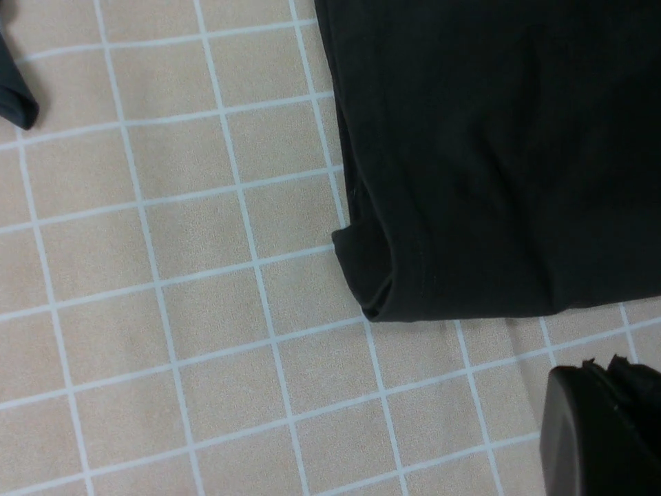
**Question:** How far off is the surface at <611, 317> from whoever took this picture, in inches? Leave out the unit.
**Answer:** 13.2

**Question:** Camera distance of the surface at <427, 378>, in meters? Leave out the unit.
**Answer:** 0.318

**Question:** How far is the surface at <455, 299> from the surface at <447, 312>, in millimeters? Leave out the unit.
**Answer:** 8

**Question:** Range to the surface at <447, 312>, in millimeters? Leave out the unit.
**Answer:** 298

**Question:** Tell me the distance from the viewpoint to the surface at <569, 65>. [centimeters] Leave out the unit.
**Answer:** 34.1

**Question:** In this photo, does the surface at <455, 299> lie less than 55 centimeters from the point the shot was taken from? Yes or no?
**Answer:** Yes.

